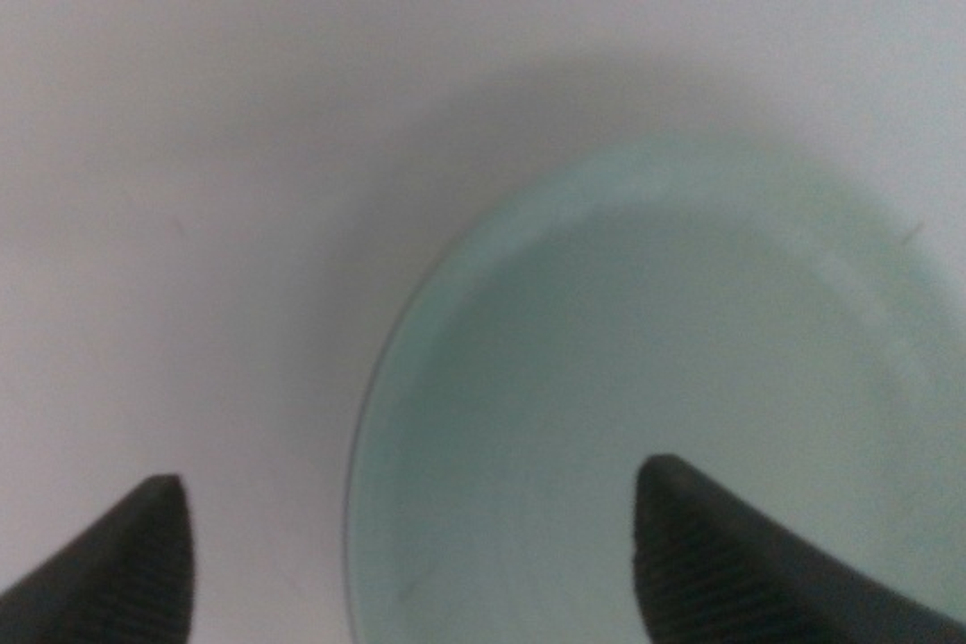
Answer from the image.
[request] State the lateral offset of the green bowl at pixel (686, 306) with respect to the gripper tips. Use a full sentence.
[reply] Relative to the jaws, the side-to-side position of the green bowl at pixel (686, 306) is 7.9 centimetres to the right.
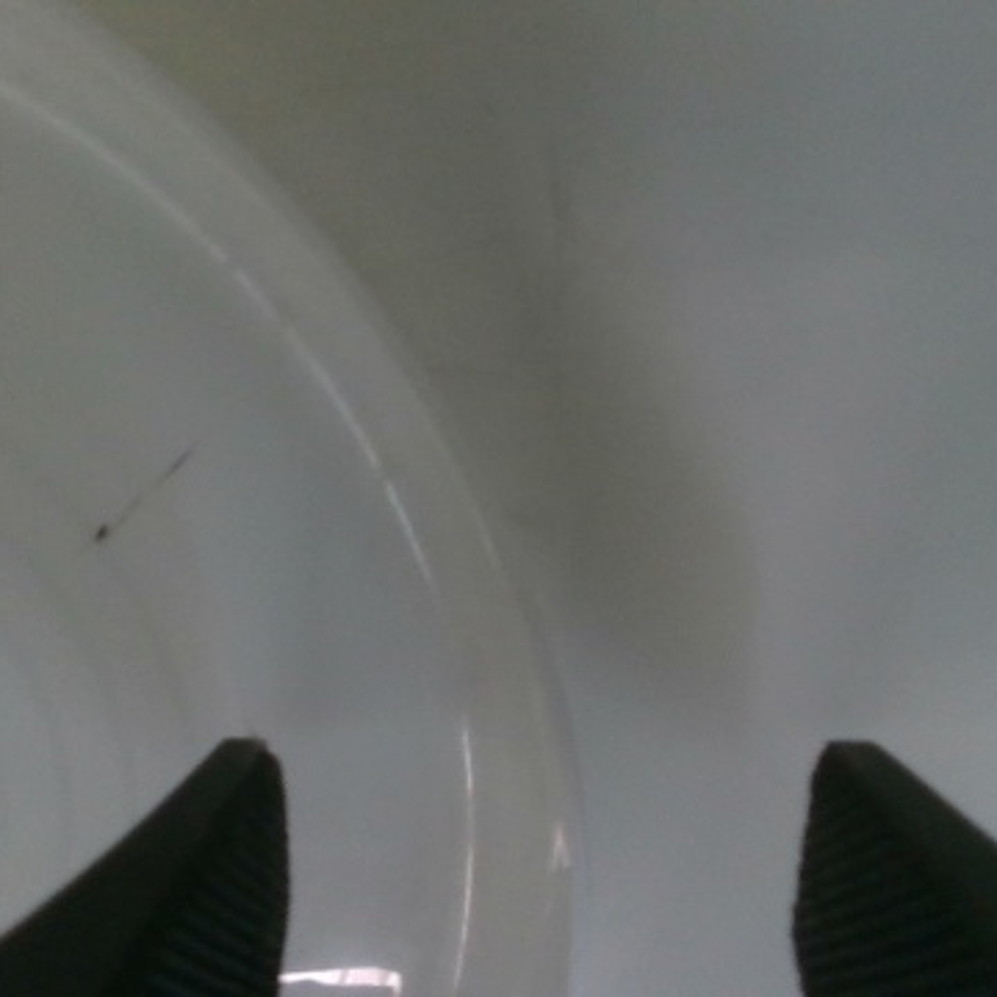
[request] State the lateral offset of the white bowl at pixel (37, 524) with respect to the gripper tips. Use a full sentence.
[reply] Relative to the jaws, the side-to-side position of the white bowl at pixel (37, 524) is 5.0 centimetres to the left.
